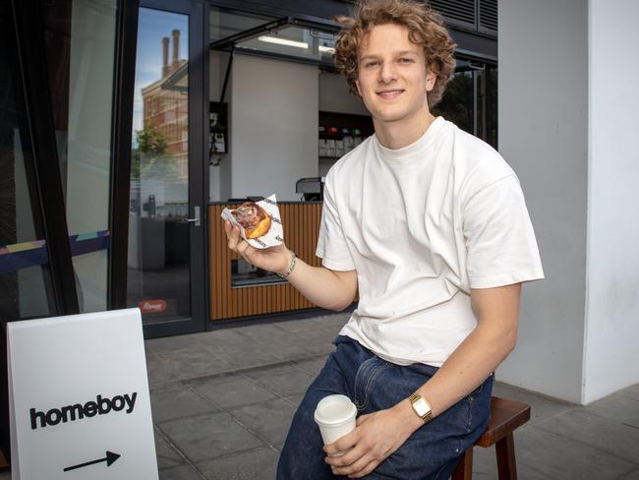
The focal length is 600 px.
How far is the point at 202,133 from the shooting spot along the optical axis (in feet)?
16.8

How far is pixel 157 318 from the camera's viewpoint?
5.09m

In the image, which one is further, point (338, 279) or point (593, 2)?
point (593, 2)

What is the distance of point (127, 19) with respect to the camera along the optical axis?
3.28 metres

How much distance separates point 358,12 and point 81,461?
1496 millimetres

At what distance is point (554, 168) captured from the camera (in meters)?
3.41

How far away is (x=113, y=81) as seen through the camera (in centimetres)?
348

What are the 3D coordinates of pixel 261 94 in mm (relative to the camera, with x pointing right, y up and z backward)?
(-788, 1987, -8172)

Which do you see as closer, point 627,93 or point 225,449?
point 225,449

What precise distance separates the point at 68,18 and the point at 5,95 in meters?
0.88

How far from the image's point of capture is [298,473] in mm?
1508

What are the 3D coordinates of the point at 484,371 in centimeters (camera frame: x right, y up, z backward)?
(38, -30, -137)

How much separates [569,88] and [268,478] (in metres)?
2.59

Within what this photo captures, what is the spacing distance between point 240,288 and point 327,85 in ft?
15.9

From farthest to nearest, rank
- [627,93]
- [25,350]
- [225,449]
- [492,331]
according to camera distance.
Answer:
[627,93] > [225,449] > [25,350] > [492,331]

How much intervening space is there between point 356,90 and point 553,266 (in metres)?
2.18

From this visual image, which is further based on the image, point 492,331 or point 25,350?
point 25,350

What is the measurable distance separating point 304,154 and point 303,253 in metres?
3.23

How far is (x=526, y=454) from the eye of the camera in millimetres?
2807

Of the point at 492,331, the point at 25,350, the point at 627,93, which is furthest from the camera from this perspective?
the point at 627,93

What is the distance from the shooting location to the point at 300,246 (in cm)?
573

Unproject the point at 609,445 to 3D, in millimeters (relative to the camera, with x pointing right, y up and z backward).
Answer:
(1401, -988, -2875)

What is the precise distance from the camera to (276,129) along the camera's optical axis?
8.37m
